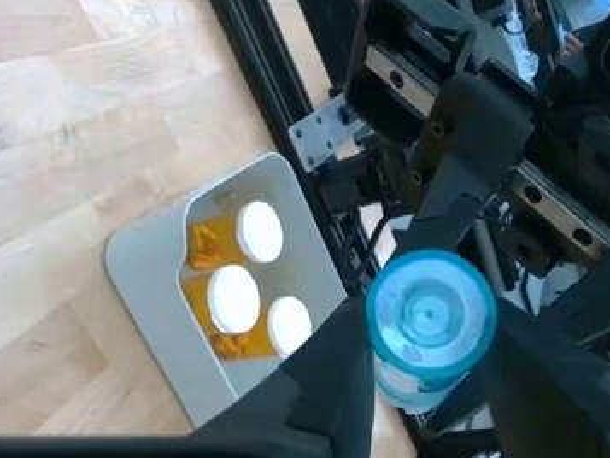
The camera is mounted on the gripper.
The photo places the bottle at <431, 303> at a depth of 95 mm.
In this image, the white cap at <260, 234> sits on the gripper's left.
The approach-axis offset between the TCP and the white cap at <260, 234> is 278 mm.
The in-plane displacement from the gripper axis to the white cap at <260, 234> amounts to 98 mm left and 85 mm down.
